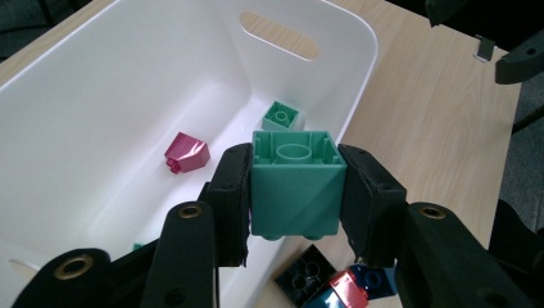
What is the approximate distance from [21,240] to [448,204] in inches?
15.19

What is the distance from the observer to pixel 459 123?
35.7cm

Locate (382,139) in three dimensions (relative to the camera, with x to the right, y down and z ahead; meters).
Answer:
(0.135, -0.018, 0.339)

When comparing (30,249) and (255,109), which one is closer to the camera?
(30,249)

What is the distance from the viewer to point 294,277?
0.242m

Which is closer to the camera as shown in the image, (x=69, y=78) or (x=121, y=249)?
(x=69, y=78)

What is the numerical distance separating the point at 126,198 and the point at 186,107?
0.120 metres

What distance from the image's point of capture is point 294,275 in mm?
244

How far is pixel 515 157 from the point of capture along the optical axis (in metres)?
1.081

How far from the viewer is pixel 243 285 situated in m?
0.252

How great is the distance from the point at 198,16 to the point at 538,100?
155.7 cm

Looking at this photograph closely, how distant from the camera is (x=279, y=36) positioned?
0.401 metres

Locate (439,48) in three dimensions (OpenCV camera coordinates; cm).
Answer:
(25.2, -16.0, 41.6)

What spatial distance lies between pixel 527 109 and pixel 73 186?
5.237 feet

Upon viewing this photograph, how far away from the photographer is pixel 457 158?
0.334 metres

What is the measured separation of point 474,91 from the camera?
1.256 ft

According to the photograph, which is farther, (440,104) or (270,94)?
(440,104)
